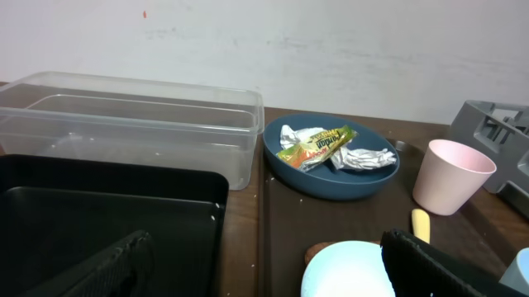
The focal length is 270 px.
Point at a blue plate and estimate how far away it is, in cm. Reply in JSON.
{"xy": [326, 182], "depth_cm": 33.7}
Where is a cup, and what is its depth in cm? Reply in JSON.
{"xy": [458, 168], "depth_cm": 31.5}
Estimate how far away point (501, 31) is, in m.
0.55
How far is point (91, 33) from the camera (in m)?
0.53
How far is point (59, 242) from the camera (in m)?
0.26
